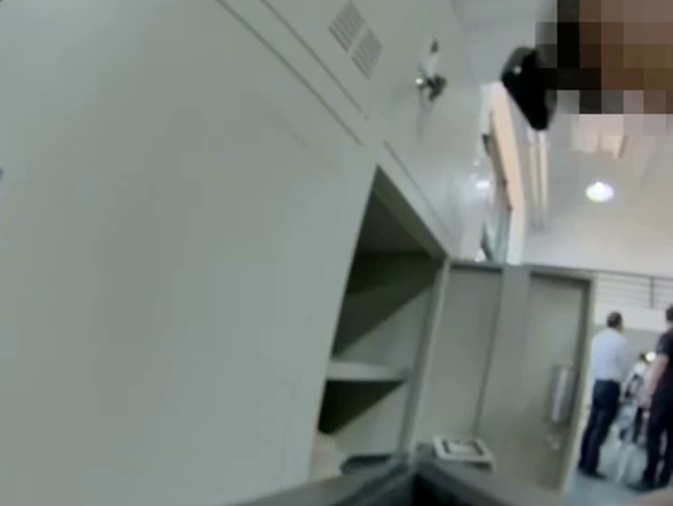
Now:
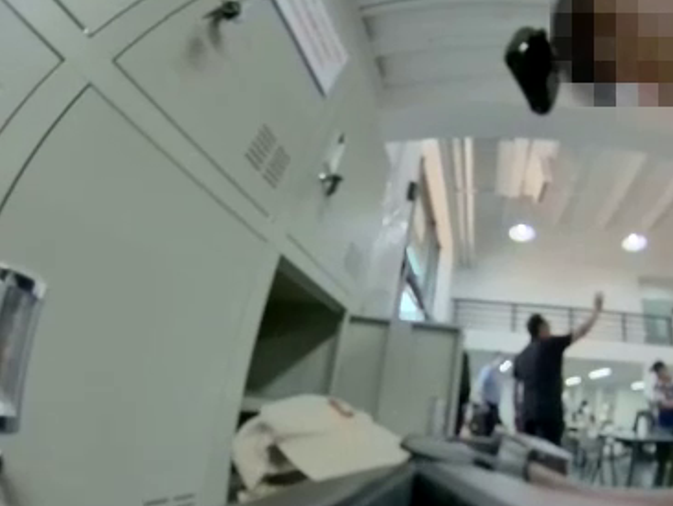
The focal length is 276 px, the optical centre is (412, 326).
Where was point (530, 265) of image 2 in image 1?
[609, 229]
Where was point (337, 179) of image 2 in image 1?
[440, 83]
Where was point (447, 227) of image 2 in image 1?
[519, 185]
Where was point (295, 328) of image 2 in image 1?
[379, 283]
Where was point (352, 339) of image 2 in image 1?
[454, 292]
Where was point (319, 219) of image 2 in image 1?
[417, 133]
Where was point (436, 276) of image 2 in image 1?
[508, 240]
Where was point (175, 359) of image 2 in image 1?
[228, 300]
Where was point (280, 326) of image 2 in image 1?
[361, 281]
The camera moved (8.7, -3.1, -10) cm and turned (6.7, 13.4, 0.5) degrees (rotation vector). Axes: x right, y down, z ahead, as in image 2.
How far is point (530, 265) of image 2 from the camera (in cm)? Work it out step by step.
Same point in image 1: (609, 229)
Lens distortion: too large to triangulate
Depth by eye ≈ 582.2 cm
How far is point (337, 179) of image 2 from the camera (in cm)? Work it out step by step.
Same point in image 1: (440, 83)
Lens distortion: too large to triangulate
Depth by eye ≈ 42.6 cm
